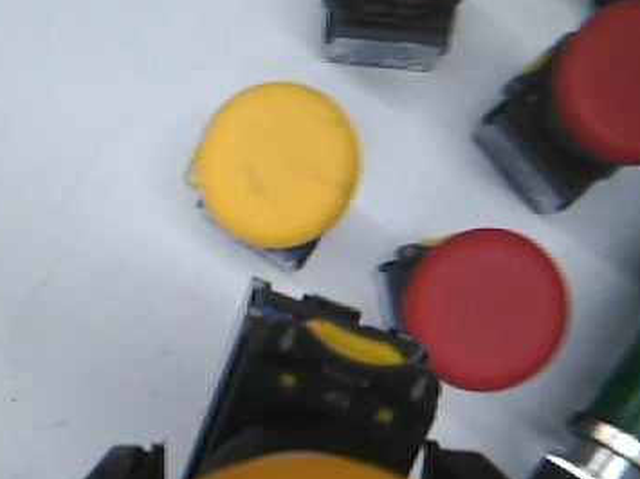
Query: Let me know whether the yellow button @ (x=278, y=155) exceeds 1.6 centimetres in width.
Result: yes
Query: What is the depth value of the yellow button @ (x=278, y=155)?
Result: 204 millimetres
